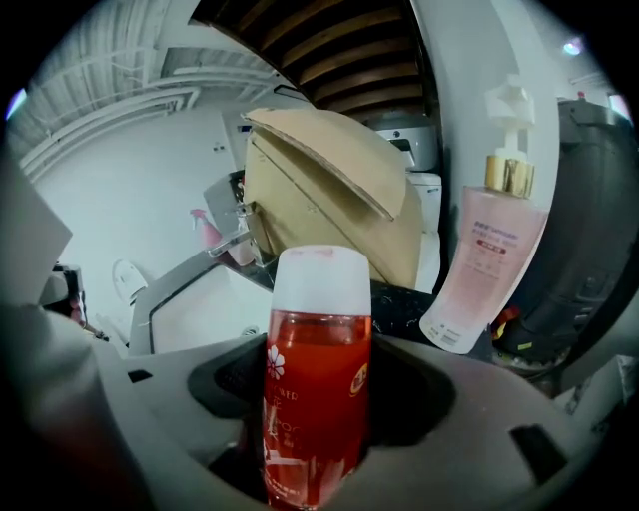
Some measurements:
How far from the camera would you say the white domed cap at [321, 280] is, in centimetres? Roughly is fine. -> 7cm from the camera.
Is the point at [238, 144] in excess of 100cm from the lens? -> yes
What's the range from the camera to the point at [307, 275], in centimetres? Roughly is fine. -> Depth: 8cm.
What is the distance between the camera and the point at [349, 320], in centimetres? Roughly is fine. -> Its depth is about 7cm.
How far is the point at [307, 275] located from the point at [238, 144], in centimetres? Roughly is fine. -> They're about 291cm apart.
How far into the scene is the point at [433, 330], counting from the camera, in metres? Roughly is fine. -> It's roughly 0.15m from the lens.
